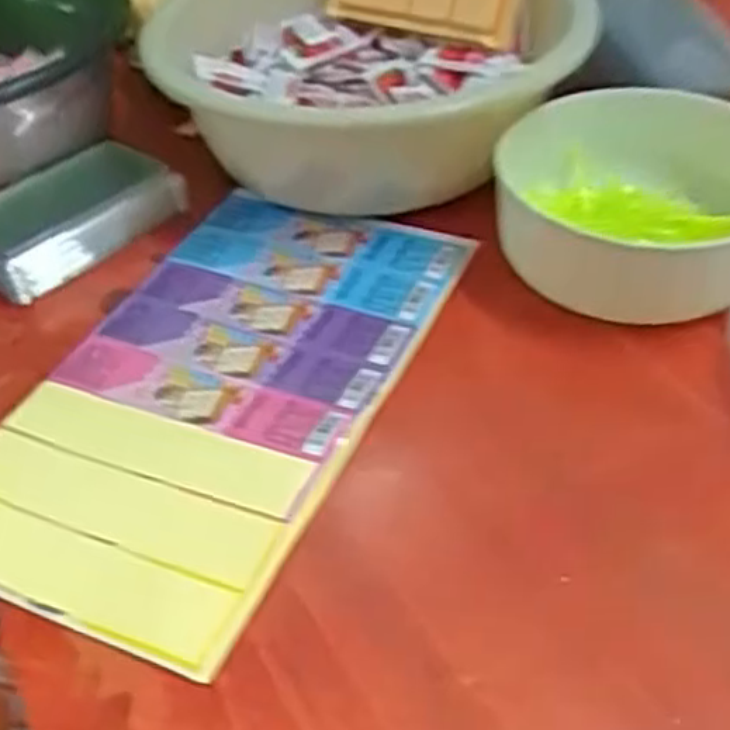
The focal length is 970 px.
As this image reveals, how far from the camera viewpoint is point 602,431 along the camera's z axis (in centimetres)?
47.5

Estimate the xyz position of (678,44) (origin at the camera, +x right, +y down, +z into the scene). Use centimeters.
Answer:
(25.3, -25.9, 81.1)

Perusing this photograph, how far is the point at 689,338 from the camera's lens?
54.1cm

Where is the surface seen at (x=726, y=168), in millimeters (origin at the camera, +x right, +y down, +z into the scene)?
(215, -117, 595)

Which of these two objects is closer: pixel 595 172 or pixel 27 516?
pixel 27 516

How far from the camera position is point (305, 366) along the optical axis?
0.52 m

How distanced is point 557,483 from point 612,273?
134 millimetres

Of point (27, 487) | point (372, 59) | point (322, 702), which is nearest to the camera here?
point (322, 702)

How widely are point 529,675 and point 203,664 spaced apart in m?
0.13

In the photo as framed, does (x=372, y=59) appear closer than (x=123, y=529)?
No

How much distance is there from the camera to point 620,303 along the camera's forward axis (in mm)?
547

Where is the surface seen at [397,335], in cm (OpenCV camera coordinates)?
(1.8, -1.6, 54.4)

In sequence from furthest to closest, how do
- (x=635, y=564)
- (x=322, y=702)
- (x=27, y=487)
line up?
(x=27, y=487) > (x=635, y=564) > (x=322, y=702)

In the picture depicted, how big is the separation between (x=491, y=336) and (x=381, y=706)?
22.8 cm

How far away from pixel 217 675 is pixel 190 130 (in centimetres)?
40.7

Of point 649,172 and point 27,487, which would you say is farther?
point 649,172

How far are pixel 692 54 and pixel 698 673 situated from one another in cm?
58.8

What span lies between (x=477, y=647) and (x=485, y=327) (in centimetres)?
20.4

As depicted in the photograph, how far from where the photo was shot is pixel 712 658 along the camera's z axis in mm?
398

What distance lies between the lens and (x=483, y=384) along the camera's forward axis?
50.7cm

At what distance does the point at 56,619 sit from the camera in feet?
1.36

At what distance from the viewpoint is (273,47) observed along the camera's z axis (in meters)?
0.69

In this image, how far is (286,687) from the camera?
38.6 centimetres
